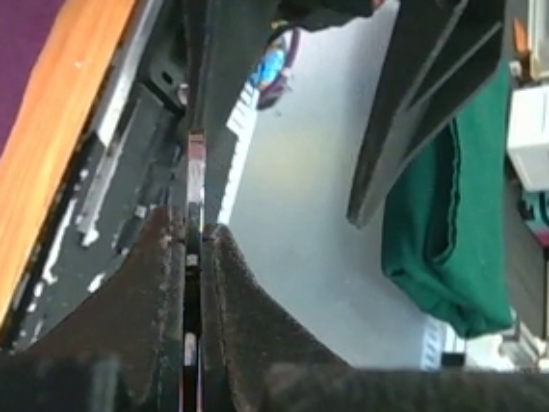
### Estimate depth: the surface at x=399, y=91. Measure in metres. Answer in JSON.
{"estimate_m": 0.226}

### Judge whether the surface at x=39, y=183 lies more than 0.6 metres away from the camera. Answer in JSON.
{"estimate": false}

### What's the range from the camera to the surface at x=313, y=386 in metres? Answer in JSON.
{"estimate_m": 0.035}

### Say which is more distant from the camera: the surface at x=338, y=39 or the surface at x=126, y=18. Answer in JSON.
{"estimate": "surface at x=338, y=39"}

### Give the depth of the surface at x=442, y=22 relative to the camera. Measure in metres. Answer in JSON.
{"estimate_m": 0.213}

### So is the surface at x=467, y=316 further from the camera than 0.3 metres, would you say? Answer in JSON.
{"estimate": true}

